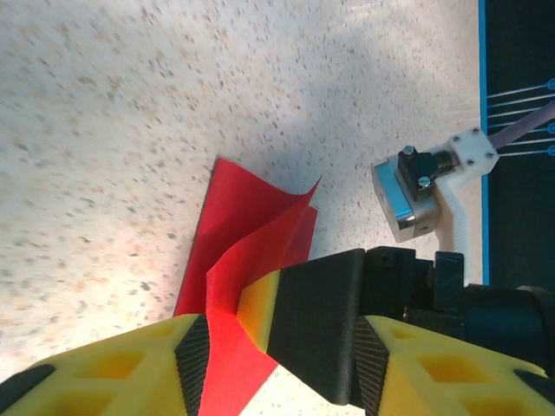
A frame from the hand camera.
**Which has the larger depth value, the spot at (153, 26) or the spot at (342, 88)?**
the spot at (342, 88)

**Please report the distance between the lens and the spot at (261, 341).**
14 cm

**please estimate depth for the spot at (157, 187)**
16 cm

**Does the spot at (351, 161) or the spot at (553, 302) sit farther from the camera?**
the spot at (351, 161)

